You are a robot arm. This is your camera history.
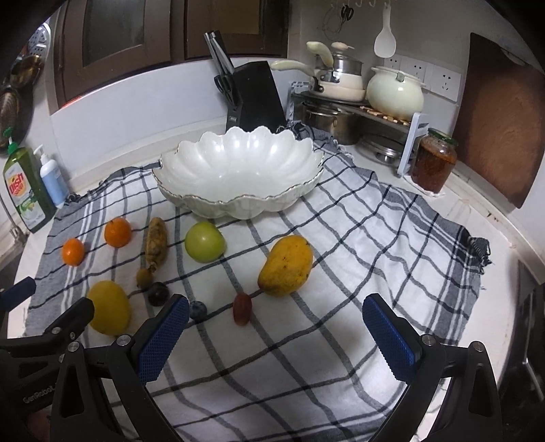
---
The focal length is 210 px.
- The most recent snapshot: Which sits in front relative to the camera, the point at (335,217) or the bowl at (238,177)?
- The nearer one is the point at (335,217).
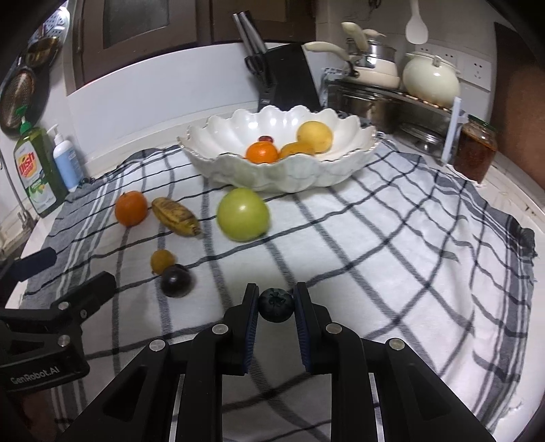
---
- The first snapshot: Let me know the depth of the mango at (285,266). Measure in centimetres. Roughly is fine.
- It's about 21 centimeters away.
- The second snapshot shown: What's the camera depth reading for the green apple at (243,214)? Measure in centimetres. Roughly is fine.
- 17 centimeters from the camera.
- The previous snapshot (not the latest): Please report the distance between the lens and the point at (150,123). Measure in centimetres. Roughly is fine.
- Depth: 44 centimeters.
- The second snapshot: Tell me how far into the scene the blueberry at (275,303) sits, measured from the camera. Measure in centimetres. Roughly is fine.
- The camera is 10 centimeters from the blueberry at (275,303).
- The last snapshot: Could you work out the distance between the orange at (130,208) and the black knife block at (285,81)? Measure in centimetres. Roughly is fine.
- It comes to 43 centimeters.
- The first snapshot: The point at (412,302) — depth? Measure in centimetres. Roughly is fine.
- 21 centimeters, roughly.
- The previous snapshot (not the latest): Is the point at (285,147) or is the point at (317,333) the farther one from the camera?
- The point at (285,147) is farther.
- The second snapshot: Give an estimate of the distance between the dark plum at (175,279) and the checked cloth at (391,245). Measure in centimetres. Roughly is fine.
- Around 20 centimeters.
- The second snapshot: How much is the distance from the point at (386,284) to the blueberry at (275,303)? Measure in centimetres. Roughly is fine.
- 11 centimeters
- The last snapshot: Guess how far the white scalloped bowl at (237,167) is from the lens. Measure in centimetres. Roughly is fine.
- Its depth is about 19 centimeters.
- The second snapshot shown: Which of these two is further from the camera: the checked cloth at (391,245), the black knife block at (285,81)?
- The black knife block, by depth.
